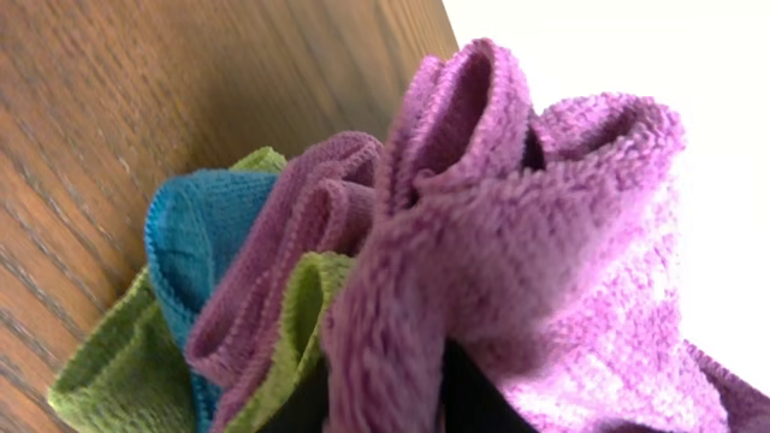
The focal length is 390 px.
<question>In this image, is the cloth @ [207, 203] less than 10 cm from the tips of the fingers?</question>
<answer>Yep.</answer>
<question>In this image, is the fabric @ [122, 391] less than 3.2 cm from the tips of the fingers?</question>
<answer>Nope.</answer>
